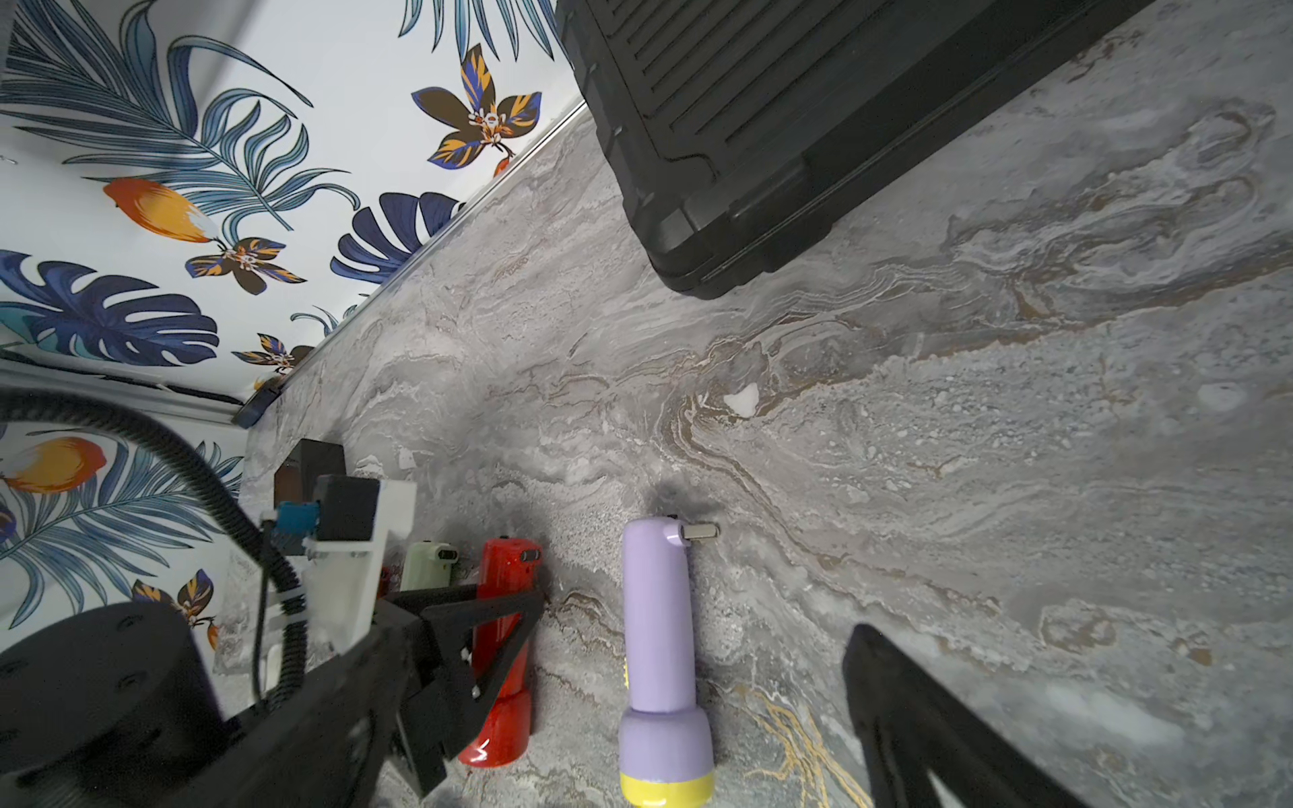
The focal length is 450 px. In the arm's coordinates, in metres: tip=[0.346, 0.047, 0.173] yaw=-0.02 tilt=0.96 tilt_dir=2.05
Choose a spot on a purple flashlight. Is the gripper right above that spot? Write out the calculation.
Purple flashlight: at (667, 750)
Going straight down, the gripper lands at: (815, 608)
Offset right in the image ~ -0.066 m
Offset up in the image ~ -0.058 m
Image right, in the arm's axes = (cos(yaw), sin(yaw)) = (cos(-0.02), sin(-0.02)) = (1.000, -0.020)
Image up, in the arm's axes = (-sin(yaw), cos(yaw)) = (0.020, 1.000)
Move = offset right * image right + offset up * image up = -0.066 * (1.000, -0.020) + (-0.058) * (0.020, 1.000) = (-0.067, -0.057) m
Target = tip + move = (0.346, 0.047) + (-0.067, -0.057) = (0.279, -0.010) m
Length of the move = sqrt((-0.067)**2 + (-0.057)**2) = 0.088 m
Lined up (within 0.02 m)? 0.088 >= 0.02, so no
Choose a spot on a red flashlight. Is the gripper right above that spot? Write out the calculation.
Red flashlight: at (509, 565)
Going straight down, the gripper lands at: (815, 608)
Offset right in the image ~ -0.183 m
Offset up in the image ~ 0.017 m
Image right, in the arm's axes = (cos(yaw), sin(yaw)) = (cos(-0.02), sin(-0.02)) = (1.000, -0.020)
Image up, in the arm's axes = (-sin(yaw), cos(yaw)) = (0.020, 1.000)
Move = offset right * image right + offset up * image up = -0.183 * (1.000, -0.020) + 0.017 * (0.020, 1.000) = (-0.183, 0.021) m
Target = tip + move = (0.346, 0.047) + (-0.183, 0.021) = (0.163, 0.068) m
Length of the move = sqrt((-0.183)**2 + 0.021**2) = 0.184 m
Lined up (within 0.02 m)? 0.184 >= 0.02, so no
